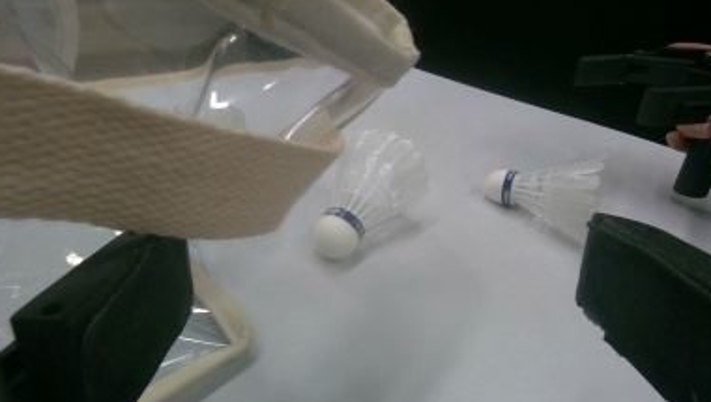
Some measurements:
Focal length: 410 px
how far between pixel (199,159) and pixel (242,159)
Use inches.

0.3 inches

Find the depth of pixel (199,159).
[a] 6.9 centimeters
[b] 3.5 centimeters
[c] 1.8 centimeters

a

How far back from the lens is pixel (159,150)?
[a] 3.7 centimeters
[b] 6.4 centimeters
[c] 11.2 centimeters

b

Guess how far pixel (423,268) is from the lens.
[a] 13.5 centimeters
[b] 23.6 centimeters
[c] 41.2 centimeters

b

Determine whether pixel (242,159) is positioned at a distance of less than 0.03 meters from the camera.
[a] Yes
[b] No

b

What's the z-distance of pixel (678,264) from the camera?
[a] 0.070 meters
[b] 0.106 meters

a

